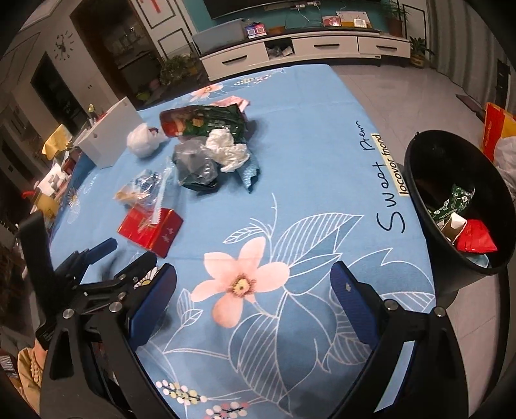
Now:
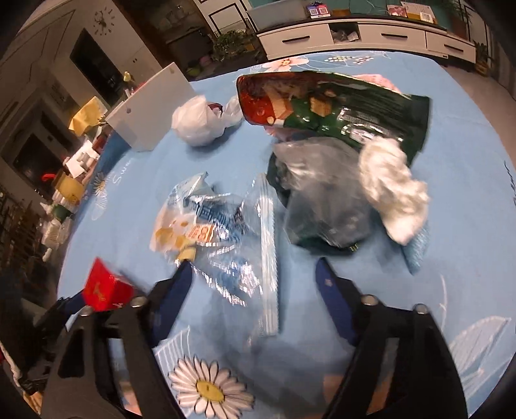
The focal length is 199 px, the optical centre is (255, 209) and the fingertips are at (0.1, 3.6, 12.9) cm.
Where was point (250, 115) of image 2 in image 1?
[167, 132]
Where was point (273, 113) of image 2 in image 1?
[177, 129]
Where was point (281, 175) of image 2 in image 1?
[174, 156]
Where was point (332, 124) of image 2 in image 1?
[204, 129]
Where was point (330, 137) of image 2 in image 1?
[200, 136]
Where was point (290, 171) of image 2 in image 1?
[176, 153]
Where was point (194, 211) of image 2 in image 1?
[140, 186]
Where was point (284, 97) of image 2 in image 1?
[181, 120]
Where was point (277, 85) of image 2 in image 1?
[176, 115]
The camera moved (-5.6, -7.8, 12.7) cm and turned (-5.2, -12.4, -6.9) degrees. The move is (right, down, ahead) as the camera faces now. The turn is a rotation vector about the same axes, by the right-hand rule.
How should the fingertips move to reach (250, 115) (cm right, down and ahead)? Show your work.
Match in image 1: (167, 132)
Lens distortion: too large to triangulate
Depth ≈ 15.2 cm
Right of the camera ≈ -0.5 cm
Down from the camera ≈ -7.7 cm
Offset = (right, down, depth) − fingertips = (-0.5, -7.7, 15.2) − (0.1, 3.6, 12.9) = (-0.6, -11.3, 2.3) cm
Between the fingers? no
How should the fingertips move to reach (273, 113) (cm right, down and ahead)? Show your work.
Match in image 1: (177, 129)
Lens distortion: too large to triangulate
Depth ≈ 14.2 cm
Right of the camera ≈ 1.4 cm
Down from the camera ≈ -7.5 cm
Offset = (right, down, depth) − fingertips = (1.4, -7.5, 14.2) − (0.1, 3.6, 12.9) = (1.3, -11.1, 1.3) cm
Between the fingers? no
